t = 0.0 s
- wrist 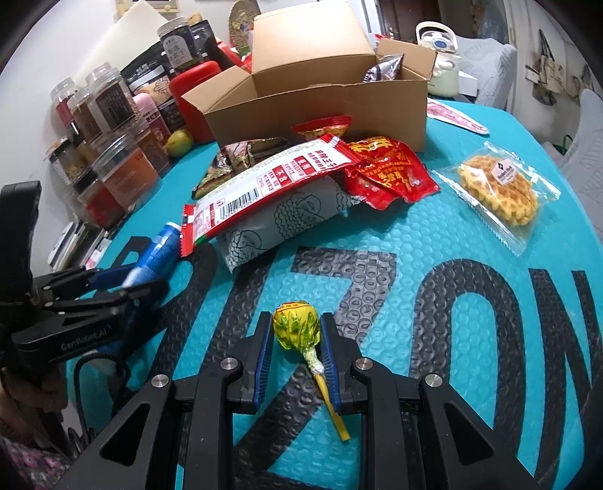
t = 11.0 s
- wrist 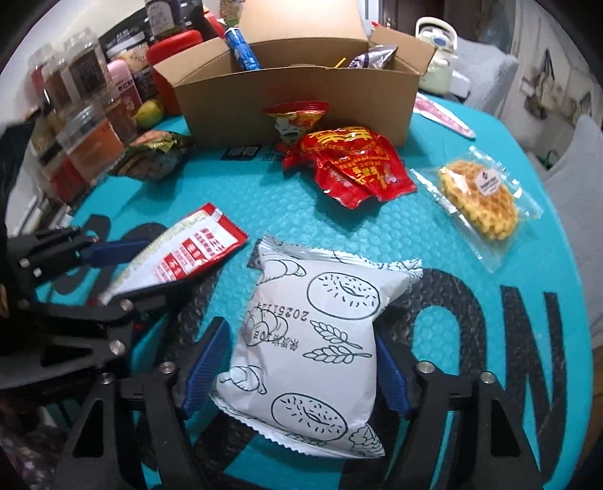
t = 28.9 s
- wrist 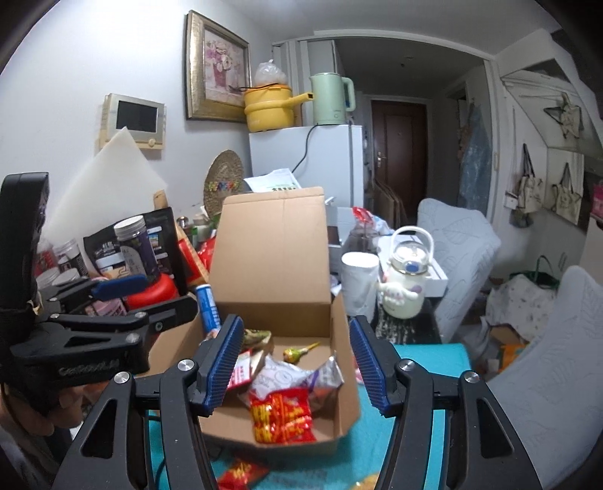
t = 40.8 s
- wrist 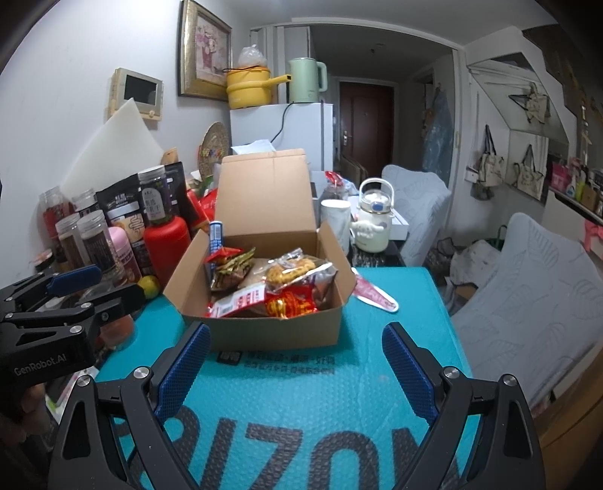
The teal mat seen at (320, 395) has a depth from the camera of 27 centimeters.
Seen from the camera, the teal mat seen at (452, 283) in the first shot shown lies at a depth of 12 centimeters.
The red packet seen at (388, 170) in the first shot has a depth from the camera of 17 centimeters.
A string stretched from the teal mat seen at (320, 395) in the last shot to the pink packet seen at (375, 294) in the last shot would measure 23 centimeters.
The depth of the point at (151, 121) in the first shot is 32 centimeters.
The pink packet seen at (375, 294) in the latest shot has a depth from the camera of 44 centimeters.
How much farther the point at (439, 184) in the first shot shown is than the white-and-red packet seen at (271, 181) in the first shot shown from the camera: 3 centimeters.
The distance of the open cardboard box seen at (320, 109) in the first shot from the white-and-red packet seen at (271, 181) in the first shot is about 10 centimeters.
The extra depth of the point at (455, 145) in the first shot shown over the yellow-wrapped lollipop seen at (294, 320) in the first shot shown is 10 centimeters.
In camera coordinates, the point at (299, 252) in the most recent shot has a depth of 45 centimeters.
